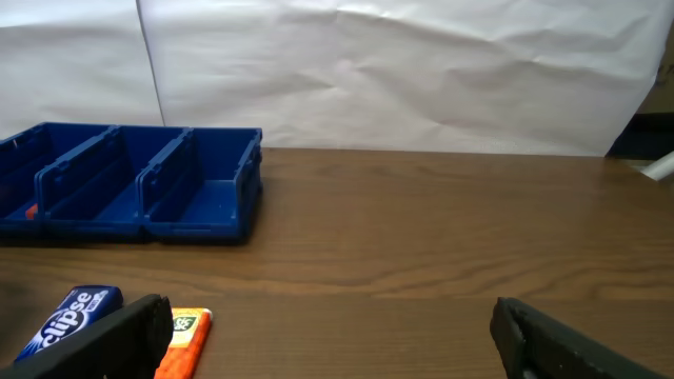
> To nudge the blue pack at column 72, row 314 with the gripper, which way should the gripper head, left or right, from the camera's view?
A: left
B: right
A
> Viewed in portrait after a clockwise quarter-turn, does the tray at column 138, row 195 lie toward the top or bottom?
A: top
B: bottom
A
